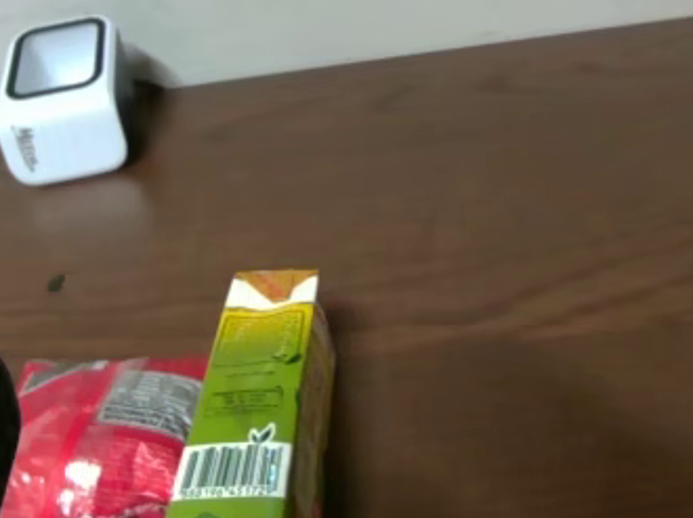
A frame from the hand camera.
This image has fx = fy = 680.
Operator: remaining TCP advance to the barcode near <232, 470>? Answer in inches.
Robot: 3.3 in forward.
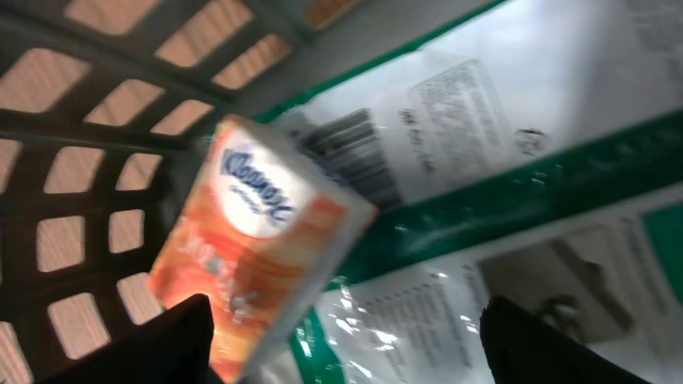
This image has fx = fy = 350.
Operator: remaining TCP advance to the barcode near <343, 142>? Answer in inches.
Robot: 1.8 in forward.
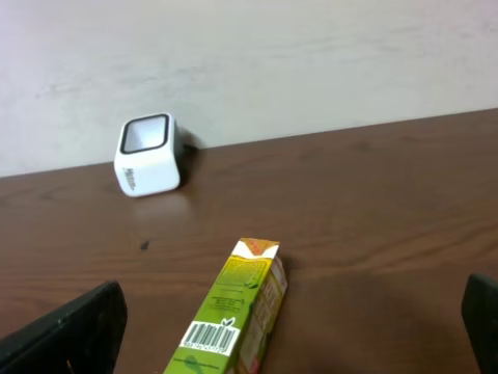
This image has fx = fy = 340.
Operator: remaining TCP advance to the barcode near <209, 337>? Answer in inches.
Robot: 3.4 in forward.
